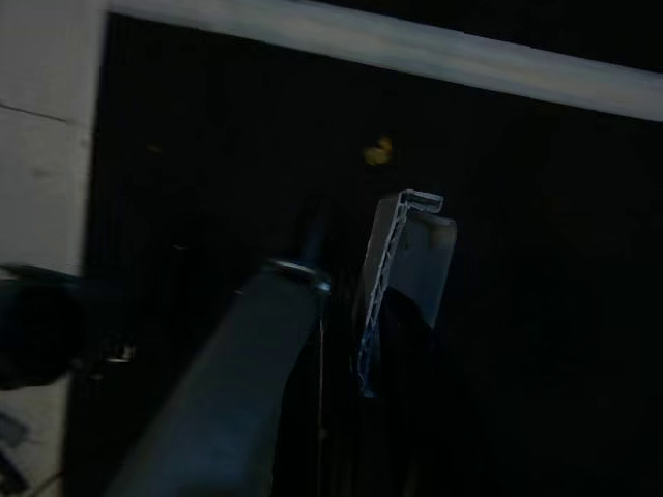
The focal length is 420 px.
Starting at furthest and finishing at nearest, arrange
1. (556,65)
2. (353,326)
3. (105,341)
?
(556,65)
(105,341)
(353,326)

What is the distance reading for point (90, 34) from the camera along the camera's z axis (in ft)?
2.055

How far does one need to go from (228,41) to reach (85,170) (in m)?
0.306

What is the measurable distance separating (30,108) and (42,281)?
451 millimetres

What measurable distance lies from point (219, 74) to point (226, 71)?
0.46 inches

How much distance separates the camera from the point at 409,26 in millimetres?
598

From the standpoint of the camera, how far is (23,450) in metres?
0.735

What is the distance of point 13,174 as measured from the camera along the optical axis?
67.2 cm

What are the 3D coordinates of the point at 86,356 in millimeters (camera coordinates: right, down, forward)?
(-229, 107, 387)

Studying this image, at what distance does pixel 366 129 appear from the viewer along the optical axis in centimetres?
62.4

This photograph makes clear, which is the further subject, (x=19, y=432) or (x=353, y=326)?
(x=19, y=432)

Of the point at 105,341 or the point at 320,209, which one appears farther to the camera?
the point at 320,209

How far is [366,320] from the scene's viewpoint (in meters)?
0.088

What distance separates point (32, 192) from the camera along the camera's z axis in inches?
26.59

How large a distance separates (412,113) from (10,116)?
633 millimetres

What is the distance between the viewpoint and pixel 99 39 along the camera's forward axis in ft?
2.058

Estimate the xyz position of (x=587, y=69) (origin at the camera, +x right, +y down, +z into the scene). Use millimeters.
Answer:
(375, -251, 596)

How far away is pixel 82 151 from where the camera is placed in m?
0.658

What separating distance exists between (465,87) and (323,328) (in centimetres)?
60.5

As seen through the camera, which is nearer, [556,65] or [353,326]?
[353,326]

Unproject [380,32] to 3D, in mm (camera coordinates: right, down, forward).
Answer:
(74, -306, 600)

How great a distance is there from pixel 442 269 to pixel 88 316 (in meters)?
0.370

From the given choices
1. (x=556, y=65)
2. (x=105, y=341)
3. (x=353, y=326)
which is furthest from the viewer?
(x=556, y=65)
